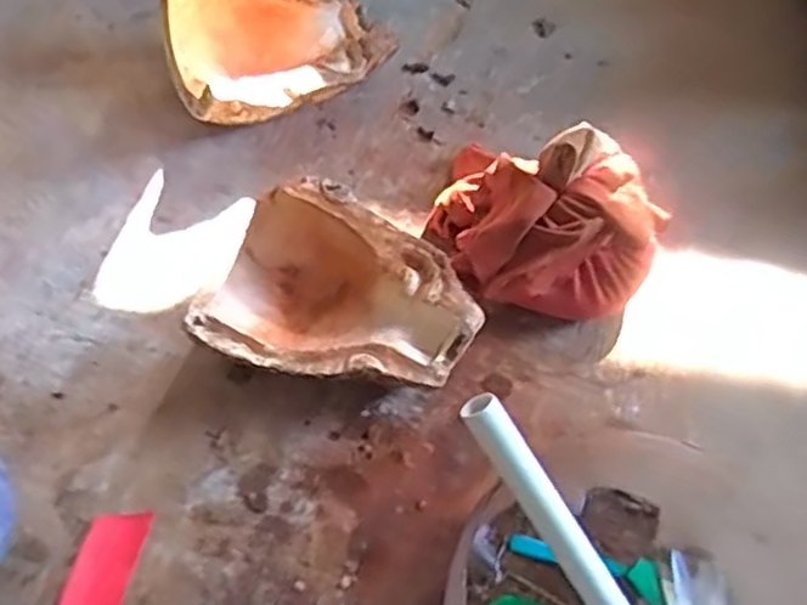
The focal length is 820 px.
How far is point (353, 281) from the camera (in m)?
0.680
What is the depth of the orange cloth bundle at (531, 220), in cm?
77.5
